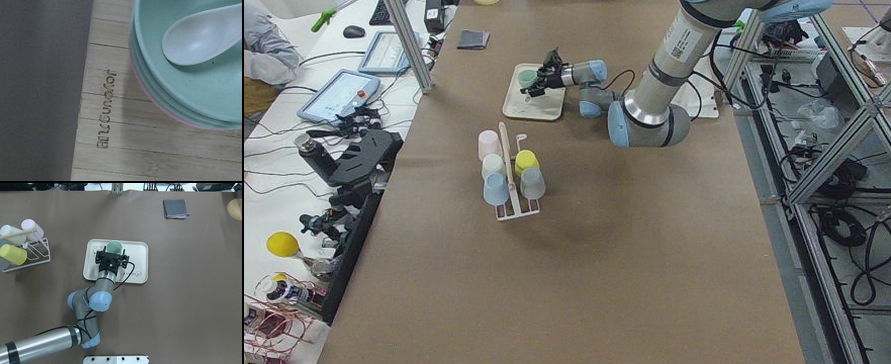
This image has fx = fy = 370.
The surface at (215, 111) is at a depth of 10 in.
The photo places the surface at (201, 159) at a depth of 13 in.
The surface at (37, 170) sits 13 in from the camera.
